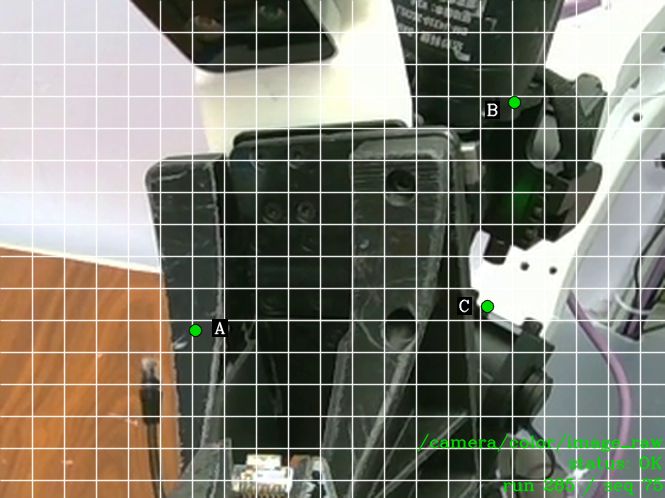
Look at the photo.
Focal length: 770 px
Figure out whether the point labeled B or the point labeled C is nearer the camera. The point labeled B.
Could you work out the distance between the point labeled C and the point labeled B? ~27.2 centimeters.
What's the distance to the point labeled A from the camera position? ~19.7 centimeters.
